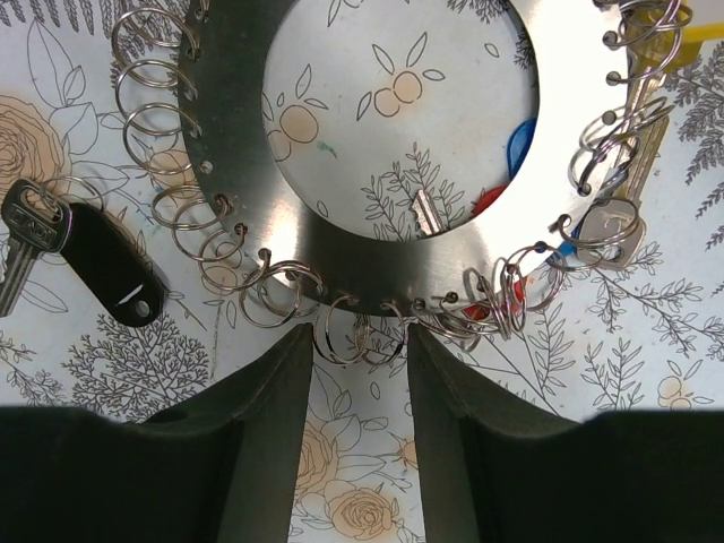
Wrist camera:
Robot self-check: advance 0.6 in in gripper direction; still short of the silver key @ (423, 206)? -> yes
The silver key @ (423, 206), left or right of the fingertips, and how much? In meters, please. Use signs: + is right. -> 0.022
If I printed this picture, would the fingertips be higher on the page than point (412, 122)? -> no
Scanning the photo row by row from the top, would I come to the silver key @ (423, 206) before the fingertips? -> yes
